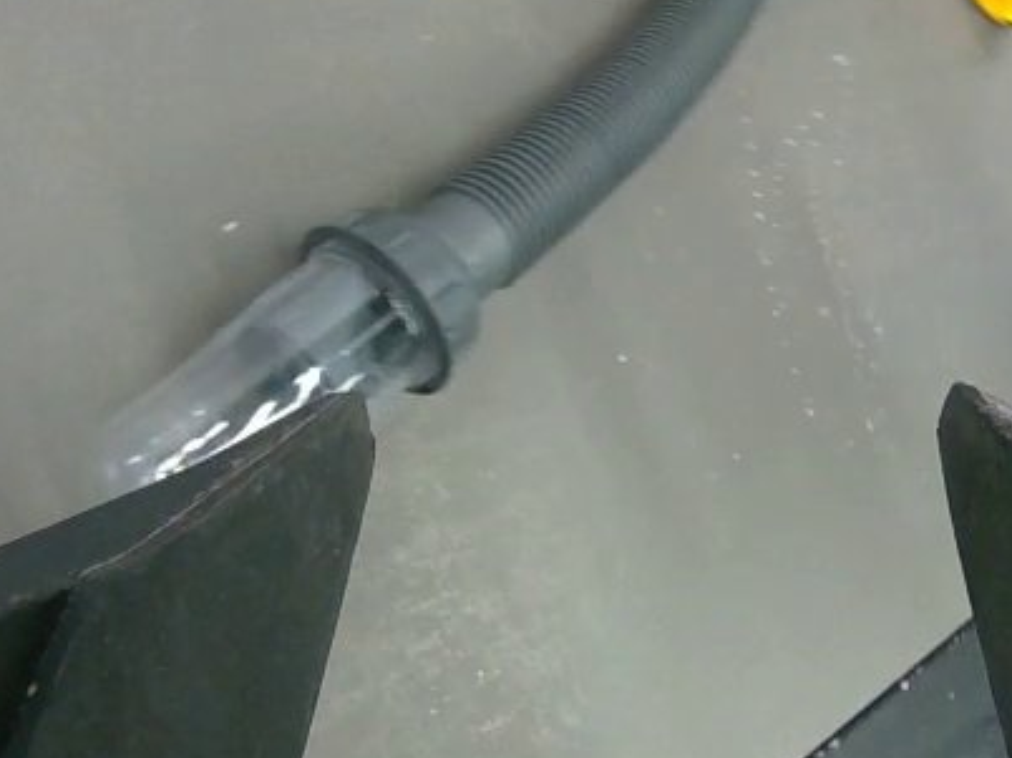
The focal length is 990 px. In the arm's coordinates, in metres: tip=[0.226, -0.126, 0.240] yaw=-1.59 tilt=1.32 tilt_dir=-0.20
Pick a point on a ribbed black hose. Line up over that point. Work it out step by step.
Ribbed black hose: pixel (539, 185)
Where the gripper would land: (270, 566)
Offset right in the picture ~ 0.069 m
Offset up in the picture ~ 0.141 m
Picture right, in the arm's axes = (cos(yaw), sin(yaw)) = (cos(-1.59), sin(-1.59)) = (-0.019, -1.000)
Picture up, in the arm's axes = (-sin(yaw), cos(yaw)) = (1.000, -0.019)
Move = offset right * picture right + offset up * picture up = 0.069 * (-0.019, -1.000) + 0.141 * (1.000, -0.019) = (0.140, -0.072) m
Goal = tip + move = (0.226, -0.126) + (0.140, -0.072) = (0.366, -0.198) m
Distance to move = sqrt(0.140**2 + (-0.072)**2) = 0.157 m
Lined up to begin with (within 0.02 m)? 0.157 >= 0.02, so no
